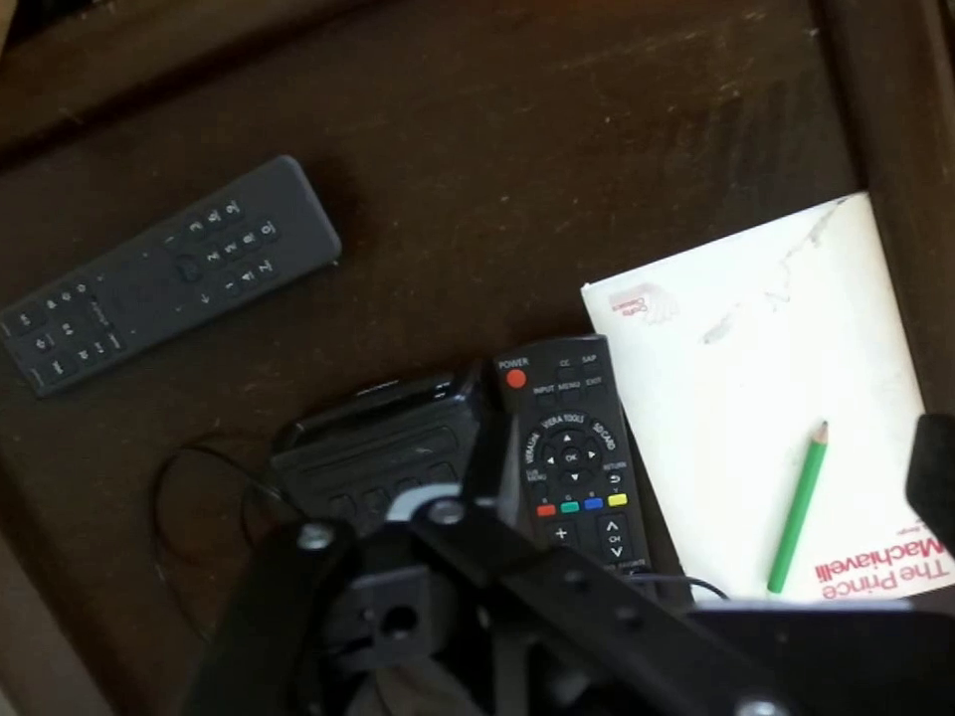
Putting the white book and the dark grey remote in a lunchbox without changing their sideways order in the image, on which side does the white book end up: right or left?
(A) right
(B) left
(A) right
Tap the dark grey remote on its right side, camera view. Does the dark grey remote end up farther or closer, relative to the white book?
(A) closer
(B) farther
(B) farther
